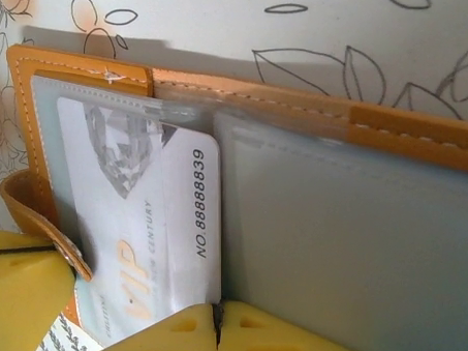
- What depth would a depth sensor at the camera report for the white credit card seen at [143, 174]? Tell me briefly.
- Its depth is about 9.1 cm.
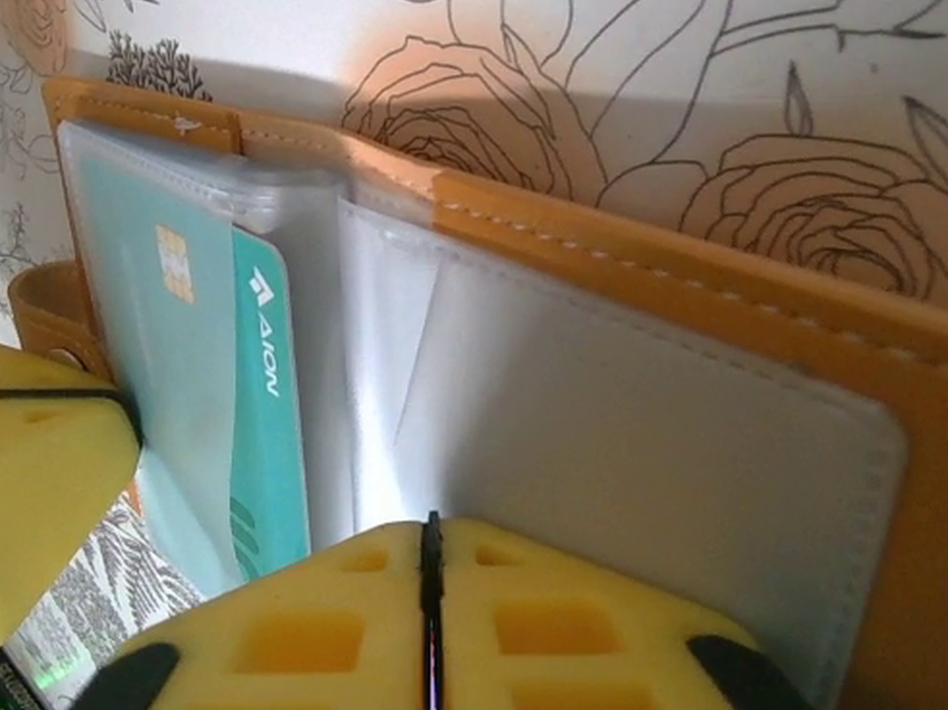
- What depth would a depth sensor at the camera report for the teal credit card seen at [190, 292]? Tell me briefly.
- Its depth is about 10.7 cm.
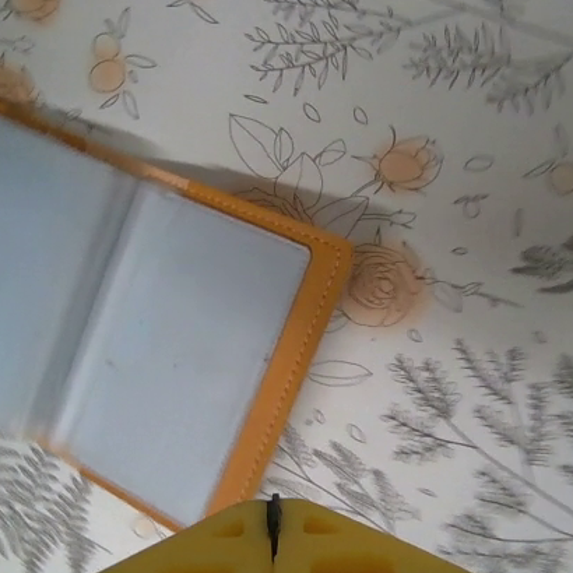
- What depth would a depth sensor at the camera report for the card holder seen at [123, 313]? Tell me briefly.
- Its depth is about 17.4 cm.
